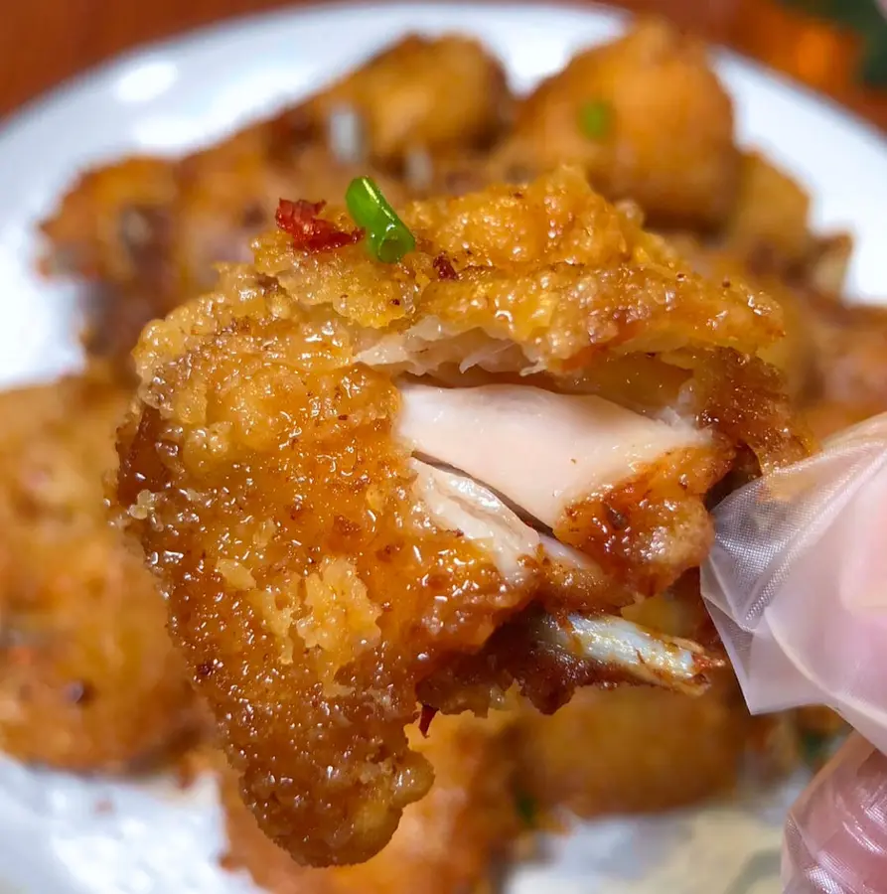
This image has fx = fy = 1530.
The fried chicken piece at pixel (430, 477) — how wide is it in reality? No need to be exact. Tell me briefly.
Something like 5 centimeters.
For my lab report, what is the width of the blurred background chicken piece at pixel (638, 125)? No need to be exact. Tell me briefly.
It's about 3 centimeters across.
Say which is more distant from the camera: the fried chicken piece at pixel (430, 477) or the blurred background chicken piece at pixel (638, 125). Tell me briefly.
The blurred background chicken piece is further.
